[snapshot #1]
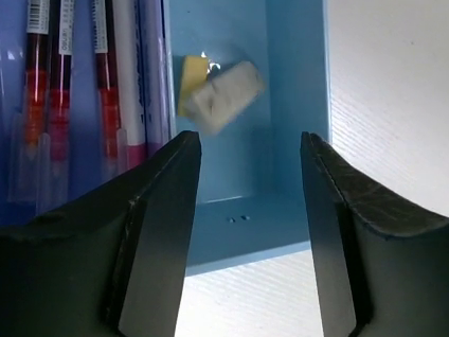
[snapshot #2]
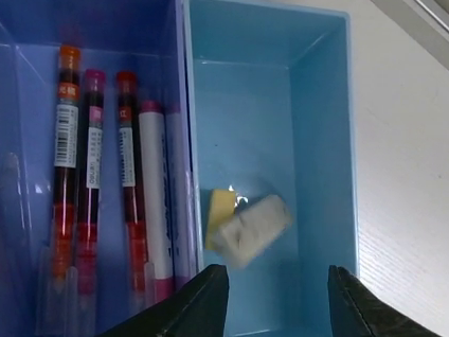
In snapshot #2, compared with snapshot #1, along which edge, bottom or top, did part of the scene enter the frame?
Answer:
top
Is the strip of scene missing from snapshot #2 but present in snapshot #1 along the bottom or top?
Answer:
bottom
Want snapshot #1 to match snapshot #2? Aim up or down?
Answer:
up
